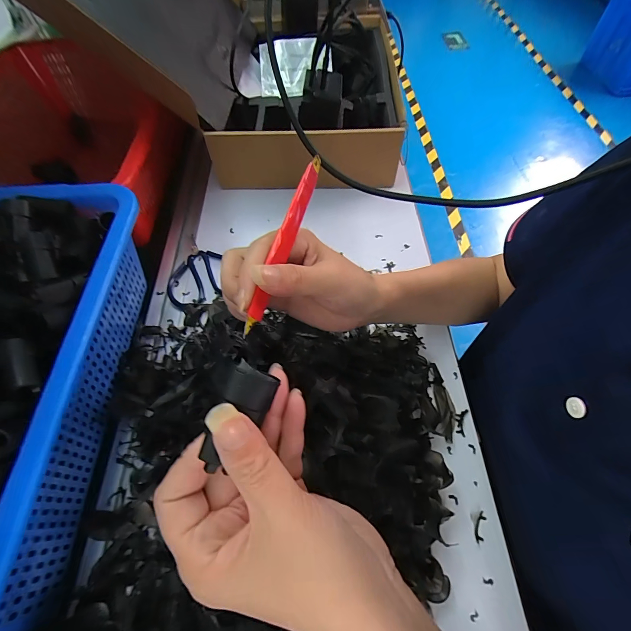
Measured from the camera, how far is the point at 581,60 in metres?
2.002

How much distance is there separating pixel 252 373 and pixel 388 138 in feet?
1.304

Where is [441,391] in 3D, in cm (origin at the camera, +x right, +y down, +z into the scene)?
(12.3, 7.4, 32.4)

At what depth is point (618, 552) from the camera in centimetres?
17.3

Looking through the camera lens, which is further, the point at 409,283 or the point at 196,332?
the point at 196,332

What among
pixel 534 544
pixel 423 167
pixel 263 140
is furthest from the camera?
pixel 423 167

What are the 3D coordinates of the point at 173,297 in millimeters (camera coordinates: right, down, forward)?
(-167, -21, 392)

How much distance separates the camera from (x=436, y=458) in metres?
0.262

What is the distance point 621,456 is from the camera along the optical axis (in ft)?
0.536

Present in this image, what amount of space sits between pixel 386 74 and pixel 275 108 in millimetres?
177

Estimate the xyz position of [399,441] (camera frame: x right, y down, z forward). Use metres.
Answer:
(0.063, 0.095, 0.251)

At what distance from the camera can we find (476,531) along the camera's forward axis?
26.8 cm

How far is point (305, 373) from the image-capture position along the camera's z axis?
0.878 feet

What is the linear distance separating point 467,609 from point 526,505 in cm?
9.2

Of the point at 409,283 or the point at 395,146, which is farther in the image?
the point at 395,146

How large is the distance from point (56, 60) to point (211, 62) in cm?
29.3

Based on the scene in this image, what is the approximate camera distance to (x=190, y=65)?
17.39 inches

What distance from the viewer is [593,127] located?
5.917 feet

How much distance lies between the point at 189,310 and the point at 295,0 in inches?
21.66

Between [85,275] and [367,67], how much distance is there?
1.753ft

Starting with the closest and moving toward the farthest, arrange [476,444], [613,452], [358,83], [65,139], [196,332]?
[613,452] → [476,444] → [196,332] → [358,83] → [65,139]

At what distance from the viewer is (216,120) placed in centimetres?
43.2

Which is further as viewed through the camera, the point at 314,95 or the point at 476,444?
the point at 314,95
